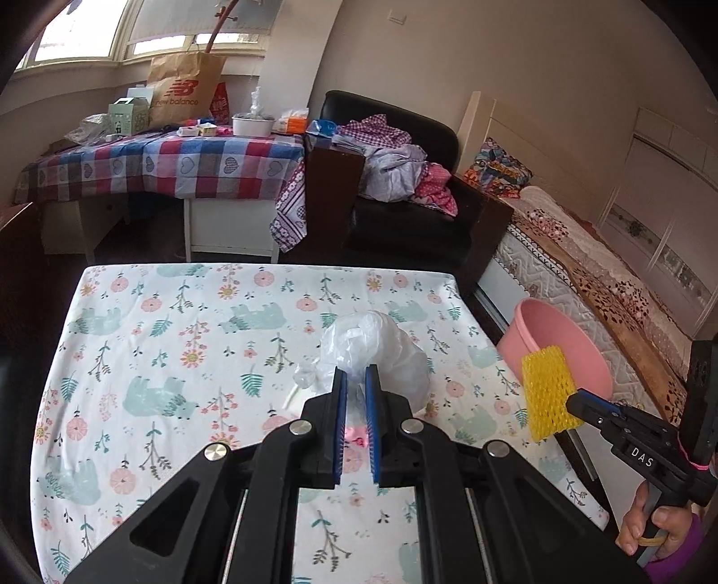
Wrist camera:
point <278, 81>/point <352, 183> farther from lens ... point <278, 81>
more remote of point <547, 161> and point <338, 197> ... point <547, 161>
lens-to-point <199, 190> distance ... 75.5 cm
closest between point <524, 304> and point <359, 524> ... point <359, 524>
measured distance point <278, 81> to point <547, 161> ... 191.6 cm
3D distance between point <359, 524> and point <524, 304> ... 40.1 cm
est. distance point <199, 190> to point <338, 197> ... 47.9 cm
